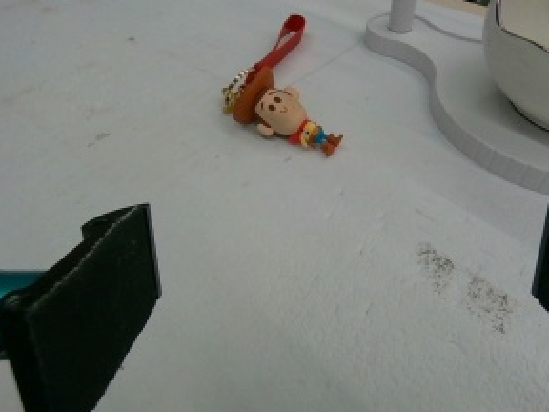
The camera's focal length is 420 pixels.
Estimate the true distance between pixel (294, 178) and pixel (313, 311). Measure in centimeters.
9 centimeters.
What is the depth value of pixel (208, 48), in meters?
0.36 meters.
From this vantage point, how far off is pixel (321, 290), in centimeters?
19 centimeters.
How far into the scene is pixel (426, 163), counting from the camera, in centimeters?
25 centimeters.
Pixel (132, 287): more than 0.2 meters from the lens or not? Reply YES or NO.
NO.
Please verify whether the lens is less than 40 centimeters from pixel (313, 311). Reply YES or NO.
YES.
